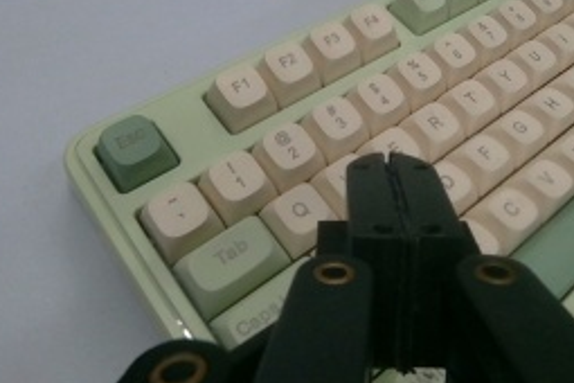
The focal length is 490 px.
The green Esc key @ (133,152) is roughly 0.7 in across.
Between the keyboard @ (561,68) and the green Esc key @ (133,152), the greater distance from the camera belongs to the keyboard.
